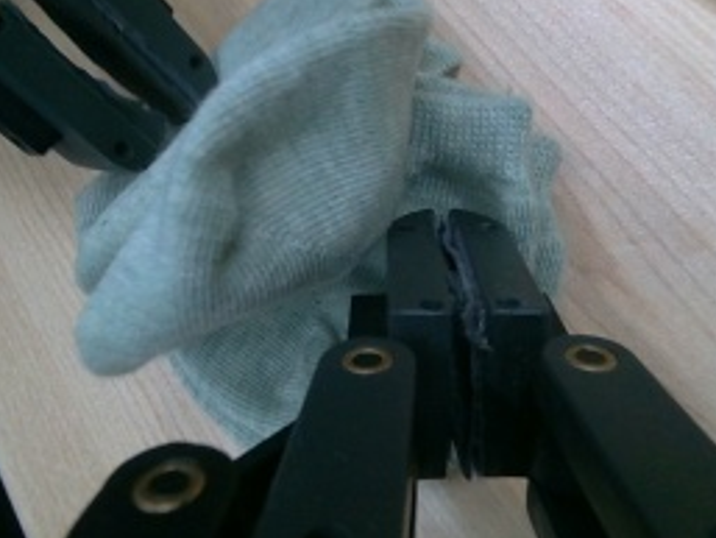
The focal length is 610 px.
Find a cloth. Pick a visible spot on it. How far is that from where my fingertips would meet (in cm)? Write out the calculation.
Where the fingertips would meet: pixel (437, 252), depth ~ 11.2 cm
Cloth: pixel (338, 137), depth ~ 8.0 cm
Ahead = object depth - fingertip depth = 8.0 - 11.2 = -3.2 cm
Right of the fingertips ~ -1.6 cm
Down from the fingertips ~ -1.7 cm
Straight-line distance = sqrt(ahead**2 + right**2 + down**2) = sqrt((-3.2)**2 + (-1.6)**2 + (-1.7)**2) = 4.0 cm
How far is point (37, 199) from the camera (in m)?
0.14
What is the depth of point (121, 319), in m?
0.08
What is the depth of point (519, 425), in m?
0.07
